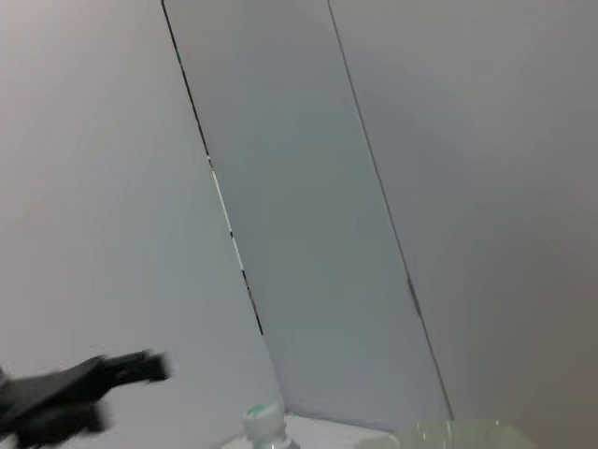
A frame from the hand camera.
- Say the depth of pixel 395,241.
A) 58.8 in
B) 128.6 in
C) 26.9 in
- C)
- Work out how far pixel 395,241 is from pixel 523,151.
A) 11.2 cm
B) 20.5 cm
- B)
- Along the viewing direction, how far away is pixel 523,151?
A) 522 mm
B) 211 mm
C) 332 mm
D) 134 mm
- A)
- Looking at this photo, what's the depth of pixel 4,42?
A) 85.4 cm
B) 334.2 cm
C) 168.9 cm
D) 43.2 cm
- A)
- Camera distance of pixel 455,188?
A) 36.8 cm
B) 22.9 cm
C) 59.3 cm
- C)
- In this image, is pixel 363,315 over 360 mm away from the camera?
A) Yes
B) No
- A)
